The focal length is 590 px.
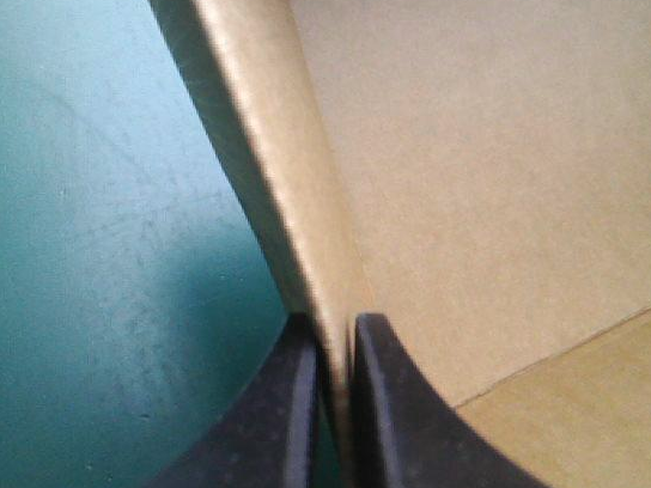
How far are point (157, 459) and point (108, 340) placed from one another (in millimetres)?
60

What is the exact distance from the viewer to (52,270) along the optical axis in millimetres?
294

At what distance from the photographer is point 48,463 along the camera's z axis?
274mm

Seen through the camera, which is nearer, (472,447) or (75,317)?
(472,447)

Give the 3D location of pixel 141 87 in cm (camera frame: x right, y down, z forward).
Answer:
(-10.2, -8.7, 32.8)

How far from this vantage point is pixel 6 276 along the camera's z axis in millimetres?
288

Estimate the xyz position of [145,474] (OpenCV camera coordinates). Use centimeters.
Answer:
(-8.2, 10.5, 28.3)

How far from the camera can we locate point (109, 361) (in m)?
0.290

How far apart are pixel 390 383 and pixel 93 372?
0.234 m

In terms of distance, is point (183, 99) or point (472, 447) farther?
point (183, 99)

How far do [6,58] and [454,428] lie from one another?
0.323m

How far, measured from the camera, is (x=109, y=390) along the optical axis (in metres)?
0.287

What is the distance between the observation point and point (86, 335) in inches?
11.44

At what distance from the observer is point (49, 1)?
327 mm

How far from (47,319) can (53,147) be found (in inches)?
3.48

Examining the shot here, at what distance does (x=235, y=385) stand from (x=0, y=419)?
10.3 cm

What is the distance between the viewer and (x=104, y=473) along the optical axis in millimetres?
279

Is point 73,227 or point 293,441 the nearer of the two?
point 293,441

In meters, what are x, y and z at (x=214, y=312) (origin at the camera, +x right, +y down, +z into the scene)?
(-0.057, 0.035, 0.308)

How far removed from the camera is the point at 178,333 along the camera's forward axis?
0.301m

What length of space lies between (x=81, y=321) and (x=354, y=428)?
21.9cm
